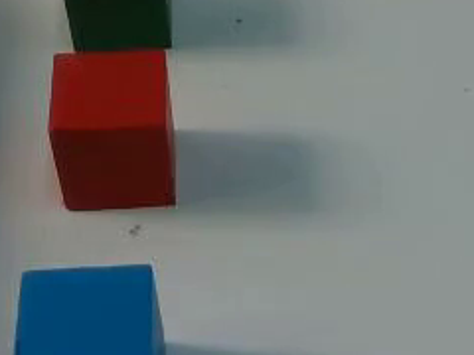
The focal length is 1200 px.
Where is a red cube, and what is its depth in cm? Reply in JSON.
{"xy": [109, 97], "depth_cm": 50.4}
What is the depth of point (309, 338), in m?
0.479
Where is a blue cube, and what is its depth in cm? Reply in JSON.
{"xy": [87, 332], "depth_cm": 42.3}
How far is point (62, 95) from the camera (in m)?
0.506
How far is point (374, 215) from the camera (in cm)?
52.2
